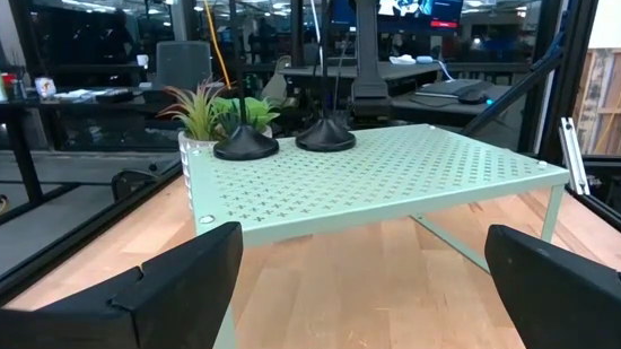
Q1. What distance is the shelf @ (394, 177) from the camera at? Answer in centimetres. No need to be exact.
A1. About 31cm.

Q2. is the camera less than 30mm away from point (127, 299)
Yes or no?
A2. No.

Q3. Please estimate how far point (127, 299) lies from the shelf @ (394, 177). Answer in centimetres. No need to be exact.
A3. About 27cm.

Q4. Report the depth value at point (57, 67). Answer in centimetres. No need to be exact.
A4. About 361cm.

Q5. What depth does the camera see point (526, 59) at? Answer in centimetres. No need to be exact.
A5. About 331cm.

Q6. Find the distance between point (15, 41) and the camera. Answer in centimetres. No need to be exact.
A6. About 363cm.

